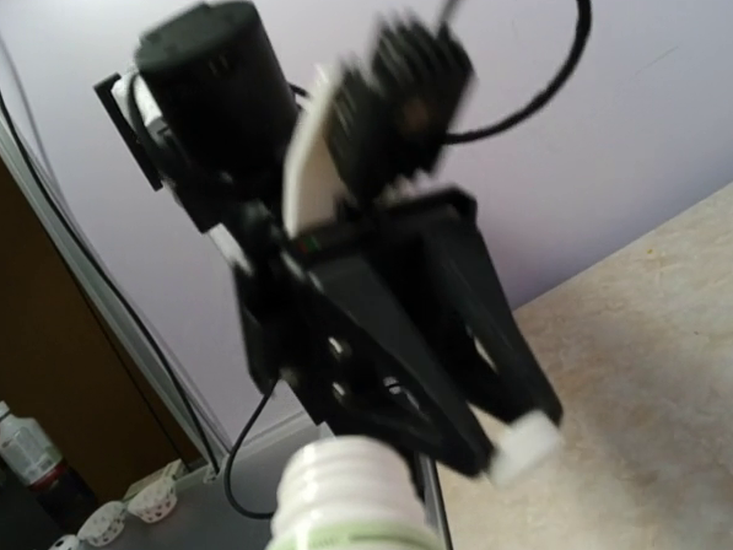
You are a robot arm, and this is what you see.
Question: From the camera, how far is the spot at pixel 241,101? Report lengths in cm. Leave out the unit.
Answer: 24.1

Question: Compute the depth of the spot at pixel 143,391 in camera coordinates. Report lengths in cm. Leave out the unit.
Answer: 81.8

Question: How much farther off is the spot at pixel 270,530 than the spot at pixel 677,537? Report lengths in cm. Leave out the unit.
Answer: 25.7

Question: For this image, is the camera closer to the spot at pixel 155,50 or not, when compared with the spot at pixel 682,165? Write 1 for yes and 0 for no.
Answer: 1

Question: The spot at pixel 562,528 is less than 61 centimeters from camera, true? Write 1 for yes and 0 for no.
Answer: 1

